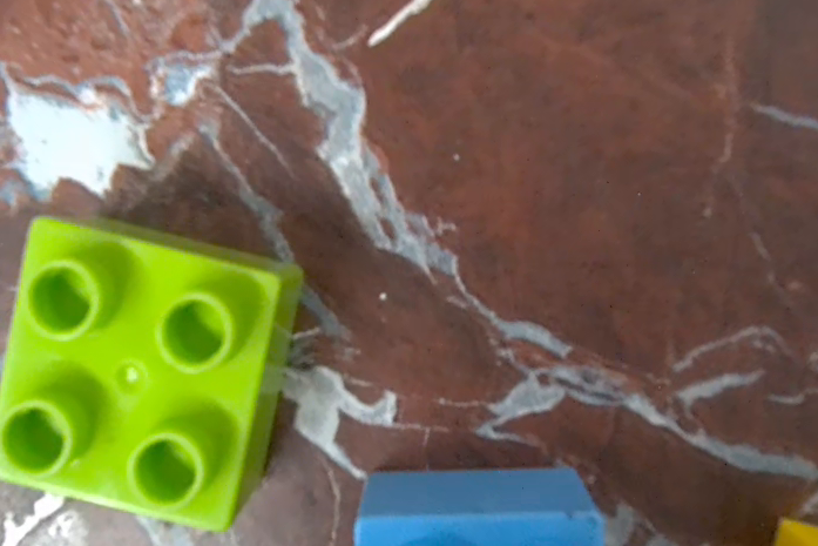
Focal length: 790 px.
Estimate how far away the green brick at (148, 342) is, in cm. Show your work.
Physical size ≈ 3.3 cm
Edges: (115, 510), (169, 237)
Size in pixels = √((169 - 115)² + (510 - 237)²) = 278 px
Depth = focal length × physical size / size in pixels = 790 × 3.3 / 278 = 9.4 cm
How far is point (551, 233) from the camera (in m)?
0.12
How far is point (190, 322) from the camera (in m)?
0.10
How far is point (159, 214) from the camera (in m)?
0.12
